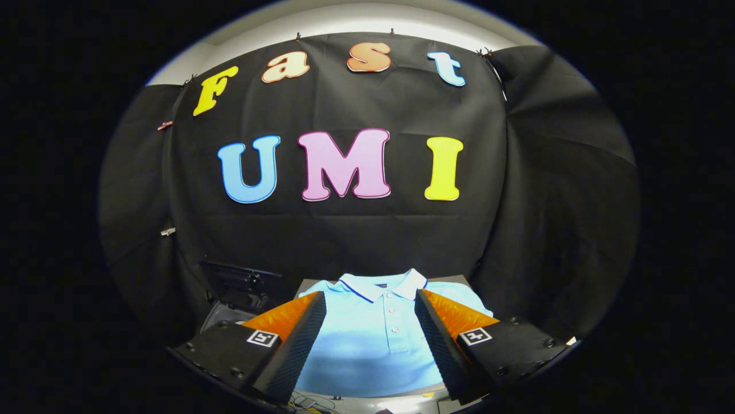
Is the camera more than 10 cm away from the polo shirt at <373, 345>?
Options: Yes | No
Yes
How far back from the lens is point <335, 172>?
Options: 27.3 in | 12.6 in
27.3 in
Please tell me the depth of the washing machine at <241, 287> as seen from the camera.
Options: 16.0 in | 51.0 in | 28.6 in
16.0 in
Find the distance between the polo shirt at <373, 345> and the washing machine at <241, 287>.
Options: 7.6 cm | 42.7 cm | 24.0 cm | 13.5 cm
42.7 cm
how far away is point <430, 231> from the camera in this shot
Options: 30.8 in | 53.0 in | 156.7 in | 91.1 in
30.8 in
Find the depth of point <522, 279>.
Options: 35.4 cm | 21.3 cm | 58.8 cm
58.8 cm
